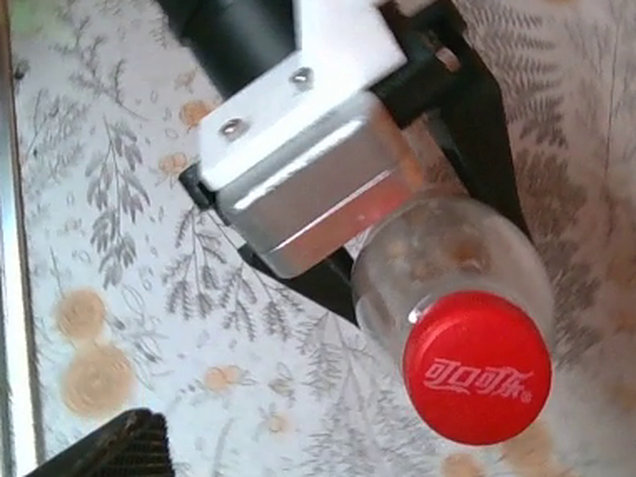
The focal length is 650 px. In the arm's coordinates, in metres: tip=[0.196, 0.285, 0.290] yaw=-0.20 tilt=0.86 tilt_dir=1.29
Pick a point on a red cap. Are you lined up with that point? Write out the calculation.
Red cap: pixel (478, 371)
Spot straight below the gripper: (361, 466)
Gap right in the picture ≈ 0.016 m
Gap up in the picture ≈ 0.012 m
Picture right, in the arm's axes = (cos(yaw), sin(yaw)) = (cos(-0.20), sin(-0.20)) = (0.980, -0.199)
Picture up, in the arm's axes = (-sin(yaw), cos(yaw)) = (0.199, 0.980)
Move = gap right * picture right + gap up * picture up = 0.016 * (0.980, -0.199) + 0.012 * (0.199, 0.980) = (0.018, 0.009) m
Goal = tip + move = (0.196, 0.285) + (0.018, 0.009) = (0.214, 0.294) m
Distance to move = sqrt(0.018^2 + 0.009^2) = 0.02012 m
Lined up (within 0.02 m)? 0.02012 >= 0.02, so no
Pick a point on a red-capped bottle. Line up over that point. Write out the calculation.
Red-capped bottle: pixel (444, 247)
Spot straight below the gripper: (361, 466)
Gap right in the picture ≈ 0.017 m
Gap up in the picture ≈ 0.052 m
Picture right, in the arm's axes = (cos(yaw), sin(yaw)) = (cos(-0.20), sin(-0.20)) = (0.980, -0.199)
Picture up, in the arm's axes = (-sin(yaw), cos(yaw)) = (0.199, 0.980)
Move = gap right * picture right + gap up * picture up = 0.017 * (0.980, -0.199) + 0.052 * (0.199, 0.980) = (0.027, 0.048) m
Goal = tip + move = (0.196, 0.285) + (0.027, 0.048) = (0.223, 0.333) m
Distance to move = sqrt(0.027^2 + 0.048^2) = 0.055 m
Already lined up (within 0.02 m)? 0.055 >= 0.02, so no
